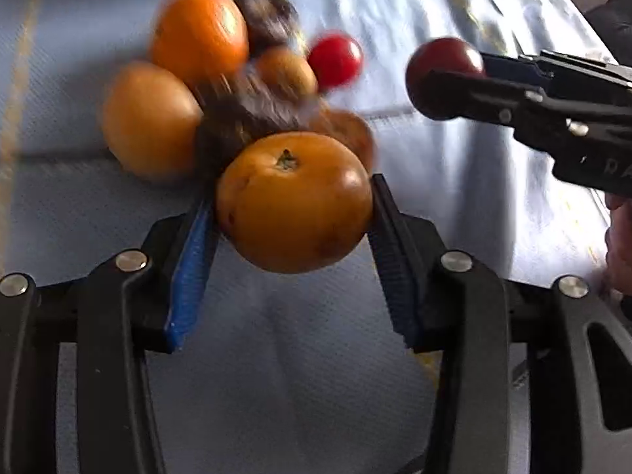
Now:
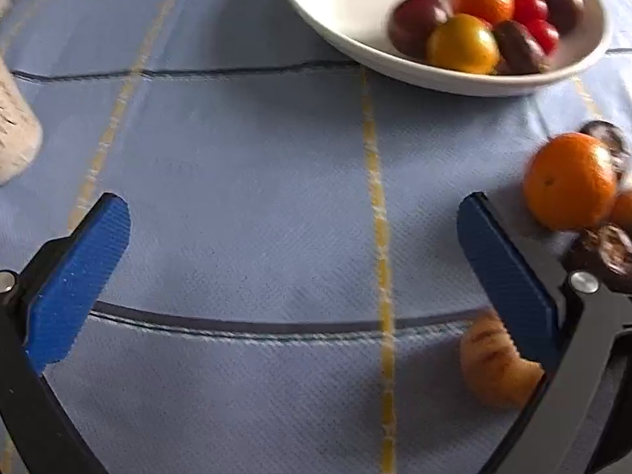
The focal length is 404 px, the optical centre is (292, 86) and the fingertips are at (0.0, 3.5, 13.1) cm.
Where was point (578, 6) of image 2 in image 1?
out of view
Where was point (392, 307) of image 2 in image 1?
[14, 140]
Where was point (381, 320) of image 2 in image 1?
[1, 151]
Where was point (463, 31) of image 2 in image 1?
out of view
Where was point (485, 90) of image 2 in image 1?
out of view
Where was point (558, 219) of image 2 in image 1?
[172, 69]
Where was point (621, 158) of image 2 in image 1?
[284, 26]
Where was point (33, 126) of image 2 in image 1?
out of view
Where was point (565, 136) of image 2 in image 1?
out of view
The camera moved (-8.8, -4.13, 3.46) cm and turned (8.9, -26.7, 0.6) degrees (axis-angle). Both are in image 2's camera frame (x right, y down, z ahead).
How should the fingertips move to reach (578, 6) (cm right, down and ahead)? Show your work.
Same point in image 1: out of view, so can't triangulate
Depth by eye ≈ 24.1 cm
Right of the camera ≈ 21.2 cm
Down from the camera ≈ -6.0 cm
Offset = (right, down, depth) - fingertips = (21.2, -6.0, 24.1) - (0.0, 3.5, 13.1) = (21.2, -9.5, 11.0) cm
Between the fingers? no
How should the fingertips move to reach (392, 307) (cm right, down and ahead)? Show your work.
Same point in image 1: (14, 140)
Lens distortion: too large to triangulate
Depth by eye ≈ 14.8 cm
Right of the camera ≈ 4.2 cm
Down from the camera ≈ 9.3 cm
Offset = (right, down, depth) - fingertips = (4.2, 9.3, 14.8) - (0.0, 3.5, 13.1) = (4.2, 5.8, 1.7) cm
Between the fingers? no
